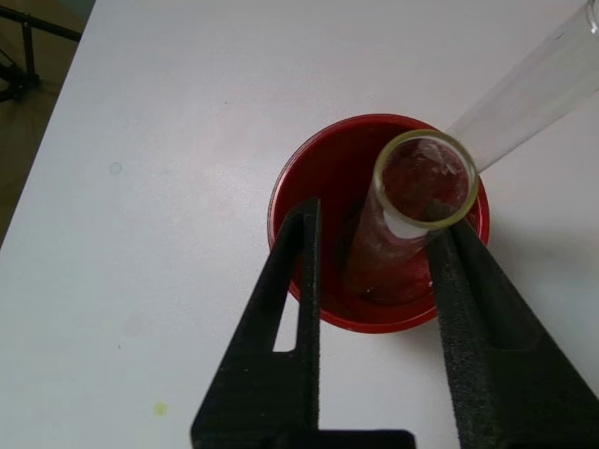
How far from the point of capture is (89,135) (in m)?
0.32

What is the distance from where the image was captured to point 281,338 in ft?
0.85

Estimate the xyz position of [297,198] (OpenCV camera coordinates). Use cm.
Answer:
(0.0, -1.1, 18.9)

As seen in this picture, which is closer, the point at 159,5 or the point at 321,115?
the point at 321,115

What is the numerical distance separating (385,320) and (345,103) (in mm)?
155

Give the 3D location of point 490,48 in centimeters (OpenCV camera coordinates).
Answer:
(11.1, -10.2, 25.5)

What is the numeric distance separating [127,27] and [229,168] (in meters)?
0.13

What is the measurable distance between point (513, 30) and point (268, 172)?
6.55 inches

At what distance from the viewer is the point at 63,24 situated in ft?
4.48

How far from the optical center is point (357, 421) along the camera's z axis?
0.799 ft

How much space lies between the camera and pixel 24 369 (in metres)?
0.31

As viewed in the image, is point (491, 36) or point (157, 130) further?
point (157, 130)

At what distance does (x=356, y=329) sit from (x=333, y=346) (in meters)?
0.10

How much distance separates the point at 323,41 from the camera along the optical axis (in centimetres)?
28.5

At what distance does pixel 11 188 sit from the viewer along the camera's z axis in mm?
1320

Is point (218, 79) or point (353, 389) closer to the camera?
point (353, 389)

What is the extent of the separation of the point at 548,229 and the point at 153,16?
0.29m

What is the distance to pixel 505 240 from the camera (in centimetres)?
23.8

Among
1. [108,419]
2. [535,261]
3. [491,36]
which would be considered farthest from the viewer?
[108,419]

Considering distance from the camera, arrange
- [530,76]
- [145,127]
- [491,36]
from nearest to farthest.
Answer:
1. [530,76]
2. [491,36]
3. [145,127]

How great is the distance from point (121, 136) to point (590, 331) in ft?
1.01

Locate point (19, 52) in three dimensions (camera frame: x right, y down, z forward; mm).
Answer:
(-803, -494, 1364)

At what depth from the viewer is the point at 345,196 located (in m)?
0.22
